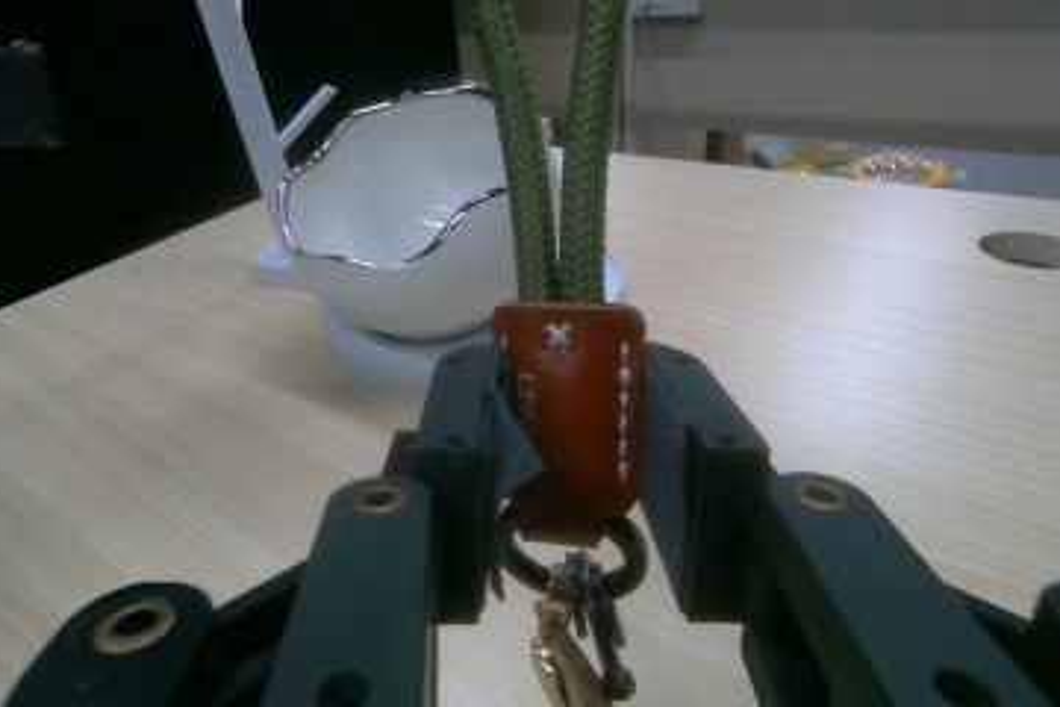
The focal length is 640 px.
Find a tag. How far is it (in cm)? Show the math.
Pixel: (572, 346)
Edges: (568, 304), (568, 543)
Size in the image = 543 − 304 = 239 px
Real size ≈ 3.4 cm
Depth = focal length × real size / size in the image = 640 × 3.4 / 239 = 9.1 cm
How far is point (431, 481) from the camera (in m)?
0.072
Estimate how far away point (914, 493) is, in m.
0.223
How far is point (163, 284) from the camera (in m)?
0.435
